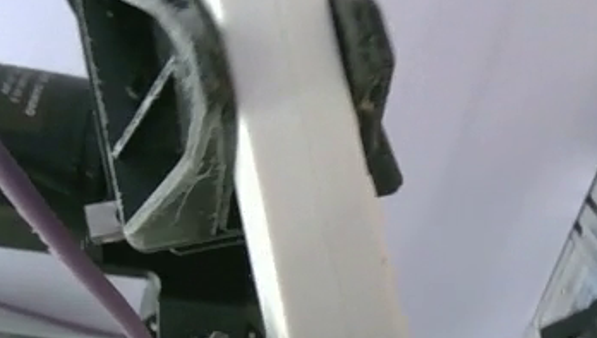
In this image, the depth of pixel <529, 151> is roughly 27 in.
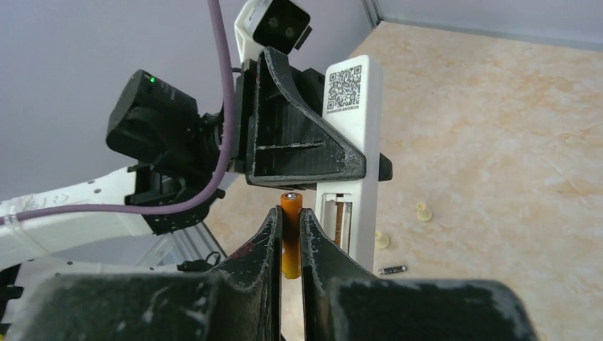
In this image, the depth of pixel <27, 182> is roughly 22 in.
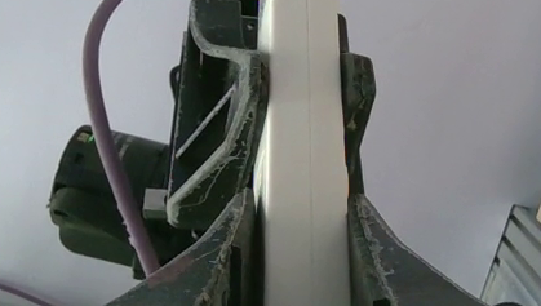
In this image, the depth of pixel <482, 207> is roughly 26 in.
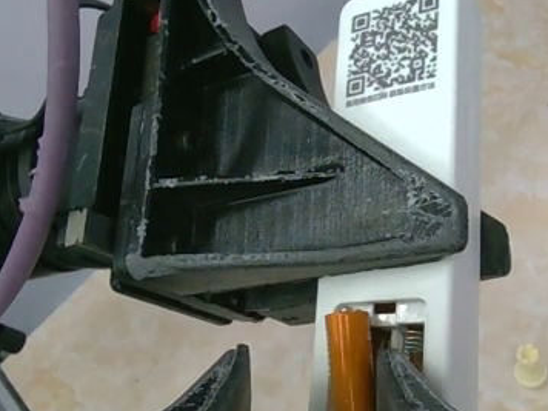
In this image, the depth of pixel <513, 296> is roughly 20 in.
